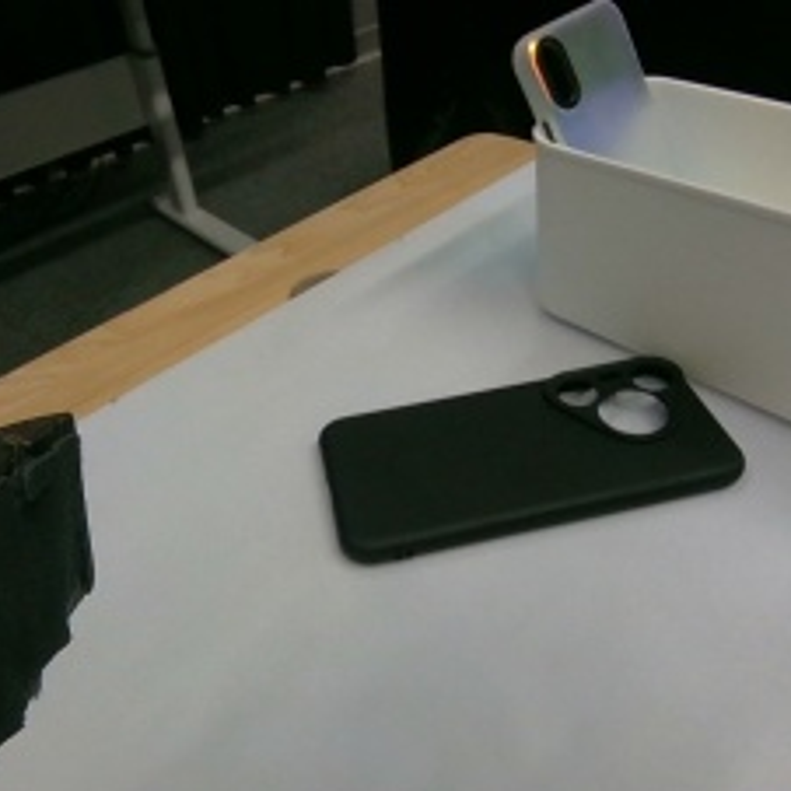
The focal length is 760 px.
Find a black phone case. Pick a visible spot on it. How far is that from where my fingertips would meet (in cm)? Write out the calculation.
Where the fingertips would meet: at (449, 471), depth ≈ 11.4 cm
Black phone case: at (484, 463), depth ≈ 30.8 cm
Forward = object depth − fingertip depth = 30.8 − 11.4 = 19.4 cm
Right of the fingertips ≈ 3.1 cm
Down from the fingertips ≈ 1.0 cm
Total distance = √(forward² + right² + down²) = √(19.4² + 3.1² + 1.0²) = 19.7 cm
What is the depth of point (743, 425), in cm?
32.5
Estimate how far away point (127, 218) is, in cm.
188.7
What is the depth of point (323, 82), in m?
2.50
